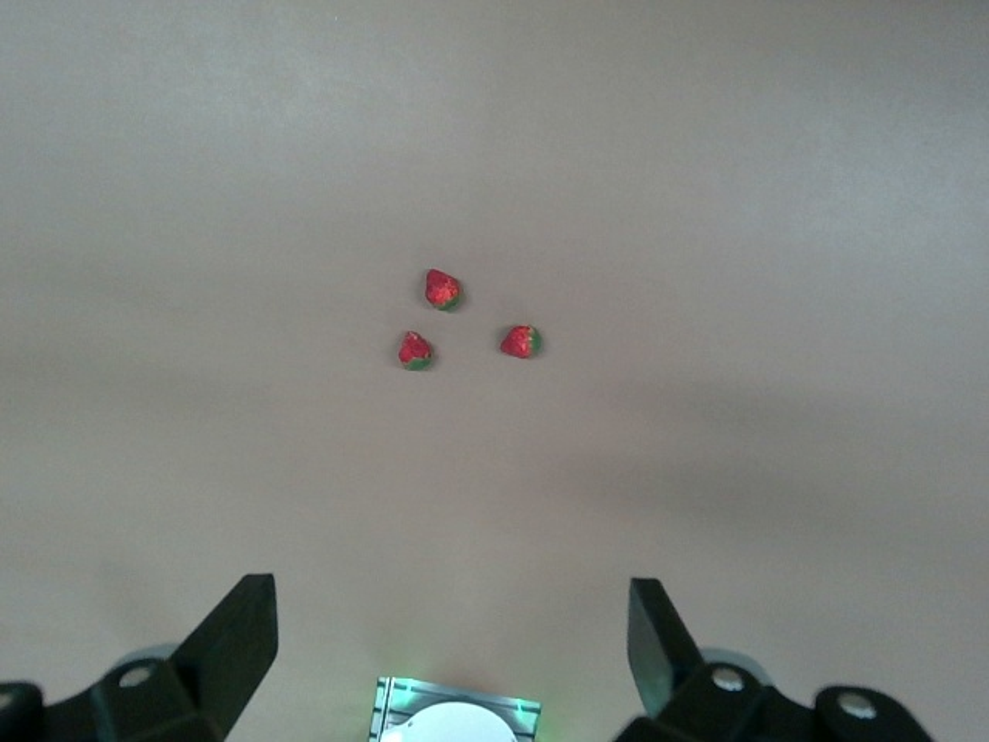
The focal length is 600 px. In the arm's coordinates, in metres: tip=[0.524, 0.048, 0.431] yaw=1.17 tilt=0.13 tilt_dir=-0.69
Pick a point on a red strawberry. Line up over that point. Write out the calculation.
Red strawberry: pixel (523, 340)
Spot straight below the gripper: (499, 325)
Gap right in the image ~ 0.023 m
Gap up in the image ~ -0.013 m
Image right, in the arm's axes = (cos(yaw), sin(yaw)) = (cos(1.17), sin(1.17)) = (0.390, 0.921)
Image up, in the arm's axes = (-sin(yaw), cos(yaw)) = (-0.921, 0.390)
Move = gap right * image right + gap up * image up = 0.023 * (0.390, 0.921) + (-0.013) * (-0.921, 0.390) = (0.021, 0.016) m
Goal = tip + move = (0.524, 0.048) + (0.021, 0.016) = (0.545, 0.064) m
Distance to move = sqrt(0.021**2 + 0.016**2) = 0.026 m
Lined up before the move (within 0.02 m)? 0.026 >= 0.02, so no
